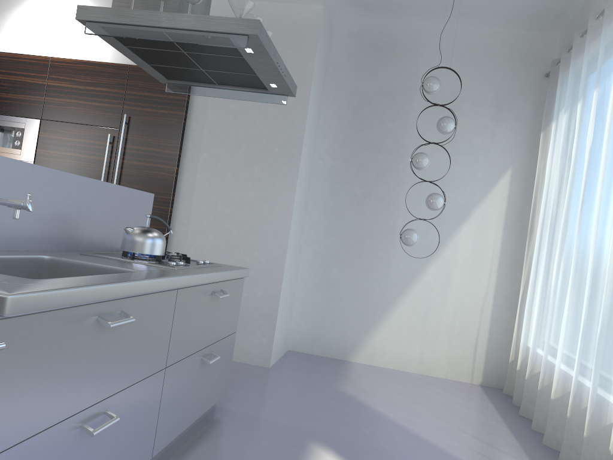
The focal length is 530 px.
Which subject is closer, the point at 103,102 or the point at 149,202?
the point at 149,202

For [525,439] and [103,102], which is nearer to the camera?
[525,439]

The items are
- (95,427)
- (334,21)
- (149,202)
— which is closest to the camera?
(95,427)

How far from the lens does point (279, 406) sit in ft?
11.8

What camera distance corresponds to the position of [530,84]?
17.1 ft

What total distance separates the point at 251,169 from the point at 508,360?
3.05 m

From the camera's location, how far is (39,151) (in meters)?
4.97

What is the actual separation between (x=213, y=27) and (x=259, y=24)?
0.22 m

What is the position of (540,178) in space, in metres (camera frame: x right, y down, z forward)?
(2.12, -0.46, 4.81)

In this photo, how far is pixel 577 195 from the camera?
12.5 feet

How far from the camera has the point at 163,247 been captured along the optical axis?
8.97 ft

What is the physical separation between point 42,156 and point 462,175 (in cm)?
403

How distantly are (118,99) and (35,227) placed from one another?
2755 mm

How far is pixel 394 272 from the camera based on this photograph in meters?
5.32

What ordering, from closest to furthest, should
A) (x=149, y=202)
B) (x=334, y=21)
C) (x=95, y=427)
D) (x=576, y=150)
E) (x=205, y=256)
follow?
(x=95, y=427)
(x=149, y=202)
(x=576, y=150)
(x=205, y=256)
(x=334, y=21)

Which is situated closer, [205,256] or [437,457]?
[437,457]

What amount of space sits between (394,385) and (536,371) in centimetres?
117

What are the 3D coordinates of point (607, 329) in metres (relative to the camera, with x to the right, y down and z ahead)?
(1.64, 0.54, 2.89)

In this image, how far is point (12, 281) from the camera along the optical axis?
147cm

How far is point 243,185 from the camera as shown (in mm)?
4713

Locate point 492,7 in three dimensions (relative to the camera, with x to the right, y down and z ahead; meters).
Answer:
(1.71, -2.04, 4.86)

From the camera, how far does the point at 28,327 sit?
4.56 ft

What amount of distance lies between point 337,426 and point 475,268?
249cm
